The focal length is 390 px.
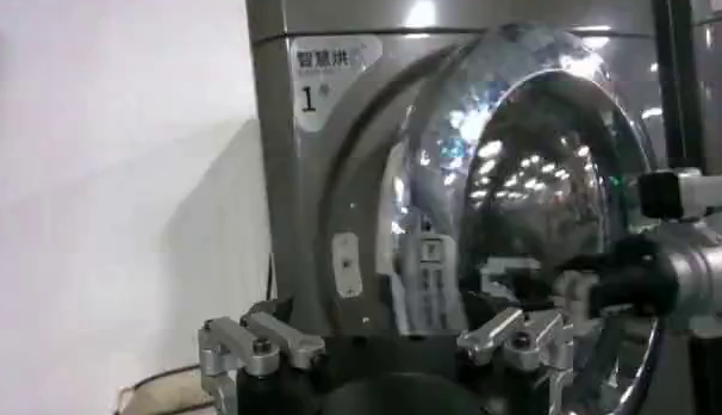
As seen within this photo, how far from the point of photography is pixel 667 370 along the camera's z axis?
0.59 meters

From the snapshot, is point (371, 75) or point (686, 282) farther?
point (371, 75)

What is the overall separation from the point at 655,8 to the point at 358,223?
25.59 inches

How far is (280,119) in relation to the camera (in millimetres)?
503

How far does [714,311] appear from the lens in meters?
0.33

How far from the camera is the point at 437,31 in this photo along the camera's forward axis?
54.2 cm

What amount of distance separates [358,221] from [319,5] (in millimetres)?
281

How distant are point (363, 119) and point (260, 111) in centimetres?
13.7

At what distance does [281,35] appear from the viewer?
49.9 cm

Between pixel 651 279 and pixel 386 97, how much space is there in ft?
1.15

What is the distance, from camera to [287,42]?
49.7 centimetres

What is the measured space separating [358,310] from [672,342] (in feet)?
1.63

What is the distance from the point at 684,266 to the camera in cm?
32.2

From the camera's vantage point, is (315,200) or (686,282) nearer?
(686,282)

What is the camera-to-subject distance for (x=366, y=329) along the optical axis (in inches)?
19.21

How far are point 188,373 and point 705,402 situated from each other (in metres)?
1.08

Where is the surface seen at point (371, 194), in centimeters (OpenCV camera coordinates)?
(1.3, -1.6, 50.4)

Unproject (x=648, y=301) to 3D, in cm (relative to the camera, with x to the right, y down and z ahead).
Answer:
(23.9, 7.8, 32.1)

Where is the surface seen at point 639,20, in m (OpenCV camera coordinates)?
(0.472, -0.316, 0.659)

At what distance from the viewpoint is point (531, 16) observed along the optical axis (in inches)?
23.54

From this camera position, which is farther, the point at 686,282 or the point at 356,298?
the point at 356,298
